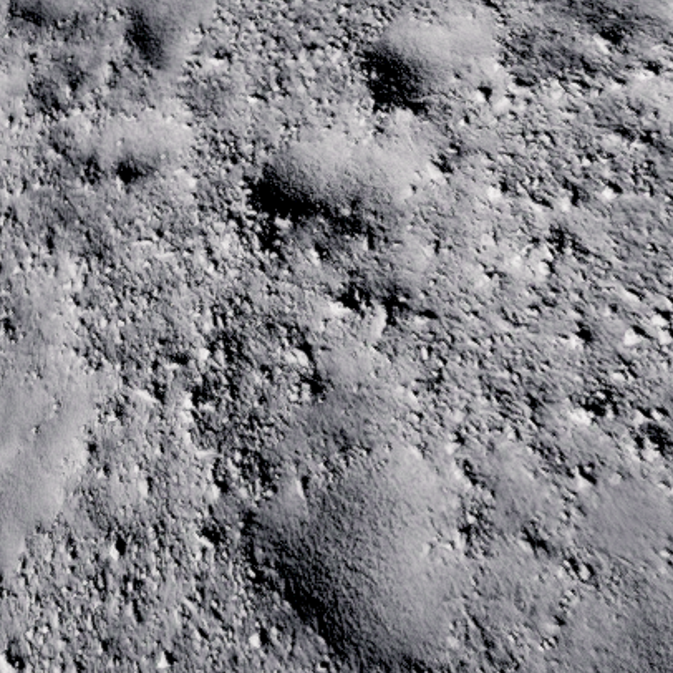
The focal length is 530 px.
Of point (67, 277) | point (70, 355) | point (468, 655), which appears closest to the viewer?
point (468, 655)

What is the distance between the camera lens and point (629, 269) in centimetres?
255

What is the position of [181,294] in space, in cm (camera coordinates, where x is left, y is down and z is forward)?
(101, -28, 338)

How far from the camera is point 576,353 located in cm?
252

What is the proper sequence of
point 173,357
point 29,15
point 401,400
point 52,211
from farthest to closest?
point 29,15, point 52,211, point 173,357, point 401,400

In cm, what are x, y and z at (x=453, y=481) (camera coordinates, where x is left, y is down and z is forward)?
(-54, 67, 253)

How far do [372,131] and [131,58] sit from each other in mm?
2419

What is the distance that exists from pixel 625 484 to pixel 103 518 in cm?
269

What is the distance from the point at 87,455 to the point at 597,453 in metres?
2.80

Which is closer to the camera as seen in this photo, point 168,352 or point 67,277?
point 168,352

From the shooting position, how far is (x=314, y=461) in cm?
277

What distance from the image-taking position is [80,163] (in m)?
4.09

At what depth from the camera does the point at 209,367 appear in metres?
3.16

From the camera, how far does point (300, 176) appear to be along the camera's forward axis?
3.34m

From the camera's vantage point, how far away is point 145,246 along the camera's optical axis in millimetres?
3610

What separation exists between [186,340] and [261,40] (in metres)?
2.32

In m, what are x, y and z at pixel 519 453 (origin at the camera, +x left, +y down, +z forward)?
(-0.83, 0.52, 2.48)

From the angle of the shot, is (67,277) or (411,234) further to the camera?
(67,277)

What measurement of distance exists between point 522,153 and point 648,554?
200cm

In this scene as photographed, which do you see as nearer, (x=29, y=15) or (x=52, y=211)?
(x=52, y=211)

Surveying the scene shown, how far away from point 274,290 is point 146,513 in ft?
4.74

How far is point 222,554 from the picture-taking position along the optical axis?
108 inches

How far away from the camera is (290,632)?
2531 mm
